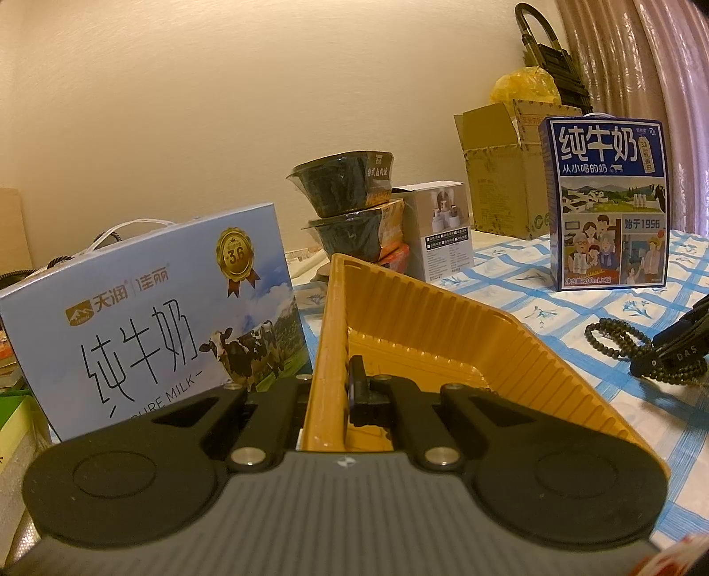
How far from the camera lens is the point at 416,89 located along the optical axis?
113.1cm

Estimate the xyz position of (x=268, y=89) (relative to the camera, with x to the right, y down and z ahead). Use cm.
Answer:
(-25.8, -65.4, 97.5)

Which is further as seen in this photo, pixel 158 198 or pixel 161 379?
pixel 158 198

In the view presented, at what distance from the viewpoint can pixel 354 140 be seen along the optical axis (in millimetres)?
1107

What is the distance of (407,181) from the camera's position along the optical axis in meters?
1.199

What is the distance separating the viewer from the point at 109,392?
6.26 inches

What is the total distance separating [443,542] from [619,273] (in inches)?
22.05

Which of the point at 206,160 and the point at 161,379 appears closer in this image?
the point at 161,379

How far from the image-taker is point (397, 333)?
317mm

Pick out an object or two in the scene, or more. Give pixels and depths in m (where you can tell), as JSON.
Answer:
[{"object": "cardboard box", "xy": [501, 177], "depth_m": 0.836}, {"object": "necklace", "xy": [616, 337]}, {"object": "pale blue milk box", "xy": [155, 319], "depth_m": 0.199}, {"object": "yellow plastic tray", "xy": [443, 337], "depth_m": 0.320}]

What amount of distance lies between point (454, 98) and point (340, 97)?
1.676 ft

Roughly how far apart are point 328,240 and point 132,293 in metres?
0.345

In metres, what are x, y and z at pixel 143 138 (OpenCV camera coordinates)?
(-0.667, -0.471, 0.878)

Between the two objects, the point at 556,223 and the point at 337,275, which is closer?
the point at 337,275

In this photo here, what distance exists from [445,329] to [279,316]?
16.6cm

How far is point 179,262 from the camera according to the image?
219mm

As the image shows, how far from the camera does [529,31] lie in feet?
3.818

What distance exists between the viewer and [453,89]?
1175mm
